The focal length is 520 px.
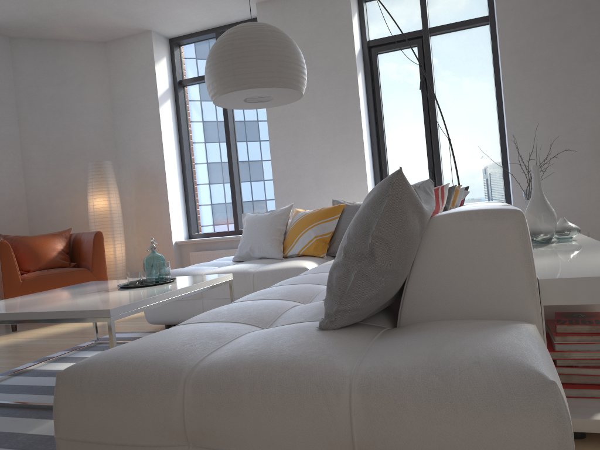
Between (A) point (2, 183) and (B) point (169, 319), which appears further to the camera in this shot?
(A) point (2, 183)

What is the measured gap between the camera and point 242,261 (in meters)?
4.35

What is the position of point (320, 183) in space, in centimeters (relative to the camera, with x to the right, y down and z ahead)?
(20, -42, 527)

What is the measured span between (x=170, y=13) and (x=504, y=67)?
3.39m

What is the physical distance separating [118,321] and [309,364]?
3.65 meters

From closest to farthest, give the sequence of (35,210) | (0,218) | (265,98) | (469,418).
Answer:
1. (469,418)
2. (265,98)
3. (0,218)
4. (35,210)

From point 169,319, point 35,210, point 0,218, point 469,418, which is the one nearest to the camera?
point 469,418

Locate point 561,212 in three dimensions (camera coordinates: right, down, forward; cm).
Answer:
(227, -11, 453)

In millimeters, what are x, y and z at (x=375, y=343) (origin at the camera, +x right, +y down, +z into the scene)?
(188, 296, 1295)

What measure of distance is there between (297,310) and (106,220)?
4.25 m

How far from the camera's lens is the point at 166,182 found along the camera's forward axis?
589 cm

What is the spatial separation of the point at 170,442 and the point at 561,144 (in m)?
4.32

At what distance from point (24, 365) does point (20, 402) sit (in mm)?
869

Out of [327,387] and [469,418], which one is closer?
[469,418]

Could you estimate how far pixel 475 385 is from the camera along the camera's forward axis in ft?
3.34

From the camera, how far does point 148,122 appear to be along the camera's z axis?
19.5 ft

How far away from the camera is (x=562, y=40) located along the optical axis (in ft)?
14.6

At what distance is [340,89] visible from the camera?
5.15m

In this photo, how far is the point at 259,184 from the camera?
601cm

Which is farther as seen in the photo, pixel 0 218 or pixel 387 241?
pixel 0 218

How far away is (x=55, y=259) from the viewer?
16.1 feet

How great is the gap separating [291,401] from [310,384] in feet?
0.19

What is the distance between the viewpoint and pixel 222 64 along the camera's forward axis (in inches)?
111
